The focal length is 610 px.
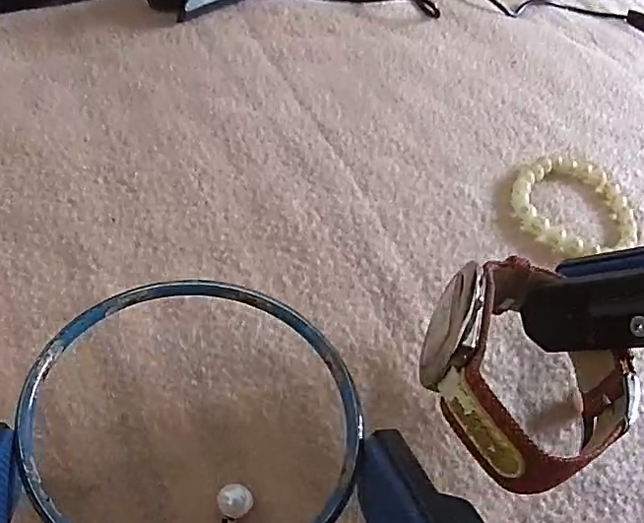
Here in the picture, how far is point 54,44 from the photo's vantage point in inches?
9.83

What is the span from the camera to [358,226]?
0.20 m

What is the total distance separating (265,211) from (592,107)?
0.20 meters

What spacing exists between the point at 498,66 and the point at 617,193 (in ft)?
0.33

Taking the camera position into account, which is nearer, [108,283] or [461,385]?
[461,385]

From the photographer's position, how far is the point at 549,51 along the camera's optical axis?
0.33 meters

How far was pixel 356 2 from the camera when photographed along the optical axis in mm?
319

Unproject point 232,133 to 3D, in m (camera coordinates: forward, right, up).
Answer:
(0.226, -0.033, 0.049)

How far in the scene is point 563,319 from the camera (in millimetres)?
148

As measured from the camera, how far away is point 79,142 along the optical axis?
209 mm

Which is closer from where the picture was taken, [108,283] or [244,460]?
[244,460]

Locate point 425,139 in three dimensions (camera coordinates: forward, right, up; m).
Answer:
(0.245, 0.044, 0.049)

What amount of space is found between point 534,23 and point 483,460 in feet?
1.02

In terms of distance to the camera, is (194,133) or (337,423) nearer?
(337,423)

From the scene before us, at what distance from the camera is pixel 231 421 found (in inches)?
5.98

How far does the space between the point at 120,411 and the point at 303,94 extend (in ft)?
0.52

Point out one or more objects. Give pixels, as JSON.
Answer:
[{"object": "thin blue bangle", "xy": [183, 432]}]

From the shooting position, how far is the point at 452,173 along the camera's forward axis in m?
0.23
